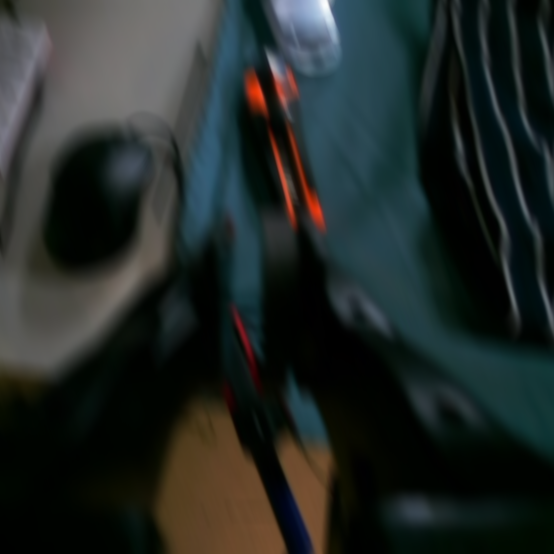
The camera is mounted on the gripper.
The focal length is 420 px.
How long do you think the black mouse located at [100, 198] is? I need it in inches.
Approx. 4.1 inches
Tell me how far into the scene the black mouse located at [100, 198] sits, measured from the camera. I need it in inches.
Approx. 10.7 inches
